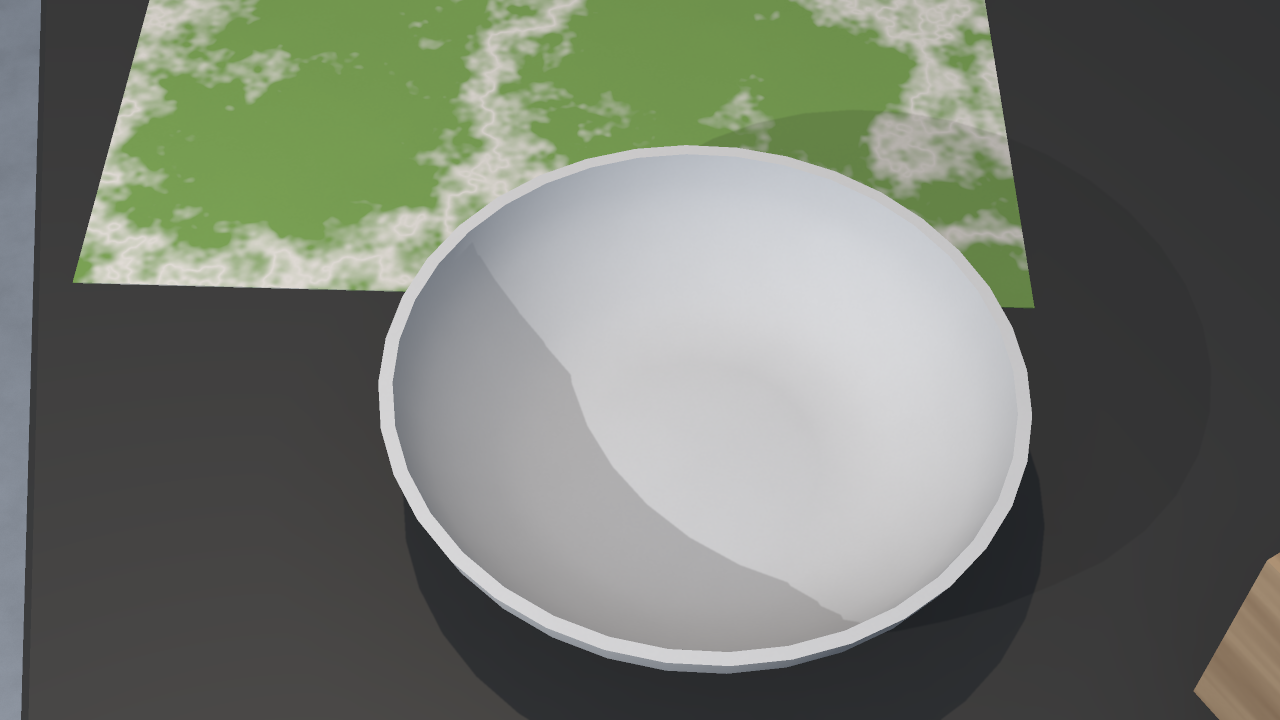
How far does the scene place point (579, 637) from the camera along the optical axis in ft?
1.130

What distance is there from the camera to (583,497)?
1.313 feet

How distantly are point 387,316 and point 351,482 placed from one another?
0.049 m

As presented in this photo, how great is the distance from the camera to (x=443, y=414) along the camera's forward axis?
39.7 cm

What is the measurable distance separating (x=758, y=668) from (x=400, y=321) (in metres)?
0.110

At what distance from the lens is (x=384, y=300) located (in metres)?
0.440

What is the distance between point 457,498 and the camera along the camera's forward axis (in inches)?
15.14

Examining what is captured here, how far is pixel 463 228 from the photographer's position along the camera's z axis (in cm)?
40.9

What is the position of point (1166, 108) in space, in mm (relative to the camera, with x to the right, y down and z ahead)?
(143, -68, 489)

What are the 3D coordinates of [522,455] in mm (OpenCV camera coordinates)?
(-26, 21, 405)

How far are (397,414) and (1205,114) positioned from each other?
0.244 meters

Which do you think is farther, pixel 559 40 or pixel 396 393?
pixel 559 40

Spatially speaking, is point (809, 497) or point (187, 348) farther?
point (187, 348)

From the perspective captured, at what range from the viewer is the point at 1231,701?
369 millimetres

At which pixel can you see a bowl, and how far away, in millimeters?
(704, 408), 416 millimeters

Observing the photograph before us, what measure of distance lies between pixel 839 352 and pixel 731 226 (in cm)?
4.0

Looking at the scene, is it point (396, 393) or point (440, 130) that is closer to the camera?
point (396, 393)

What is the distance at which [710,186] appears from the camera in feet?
1.410
